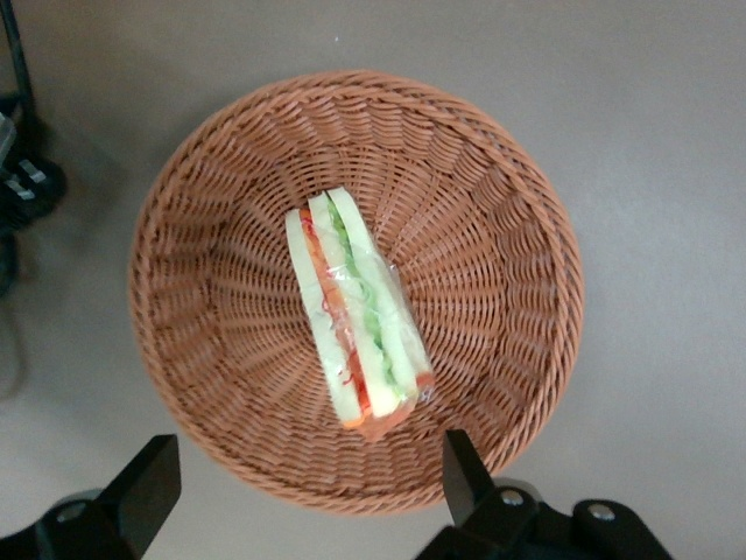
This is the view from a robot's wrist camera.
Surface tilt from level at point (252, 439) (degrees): 57°
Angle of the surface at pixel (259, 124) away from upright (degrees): 25°
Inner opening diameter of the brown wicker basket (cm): 27.1 centimeters
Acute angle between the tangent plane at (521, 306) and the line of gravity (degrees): 27°
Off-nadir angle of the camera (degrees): 13°
